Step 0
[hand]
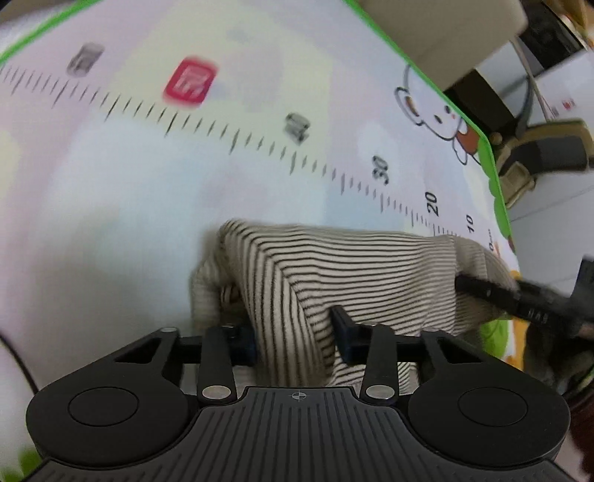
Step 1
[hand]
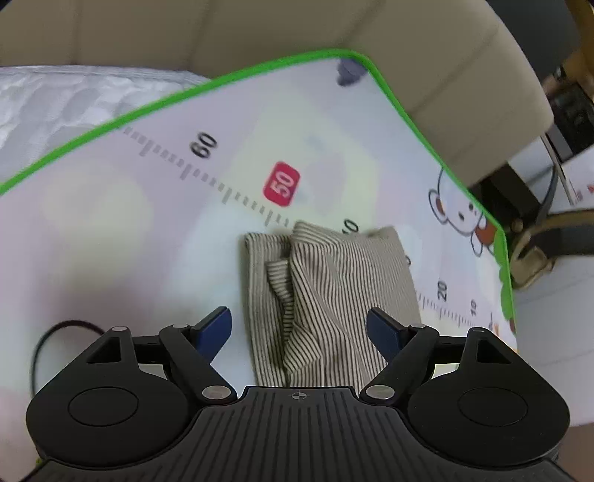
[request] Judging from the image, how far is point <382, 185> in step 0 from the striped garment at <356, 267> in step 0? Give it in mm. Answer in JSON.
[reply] {"estimate_mm": 144}
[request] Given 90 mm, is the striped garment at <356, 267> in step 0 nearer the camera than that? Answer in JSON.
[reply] {"estimate": false}
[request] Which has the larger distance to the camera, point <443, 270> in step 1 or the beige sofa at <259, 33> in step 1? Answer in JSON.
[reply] {"estimate": "point <443, 270> in step 1"}
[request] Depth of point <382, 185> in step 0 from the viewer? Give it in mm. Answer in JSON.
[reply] {"estimate_mm": 266}
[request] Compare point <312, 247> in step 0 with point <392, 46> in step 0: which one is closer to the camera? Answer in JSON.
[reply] {"estimate": "point <312, 247> in step 0"}
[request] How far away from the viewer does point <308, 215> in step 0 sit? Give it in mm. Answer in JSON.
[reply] {"estimate_mm": 206}
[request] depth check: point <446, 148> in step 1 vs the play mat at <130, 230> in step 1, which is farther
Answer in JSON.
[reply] {"estimate": "point <446, 148> in step 1"}
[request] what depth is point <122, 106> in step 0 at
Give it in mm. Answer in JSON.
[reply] {"estimate_mm": 150}
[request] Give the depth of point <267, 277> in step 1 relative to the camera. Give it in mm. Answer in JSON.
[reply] {"estimate_mm": 254}
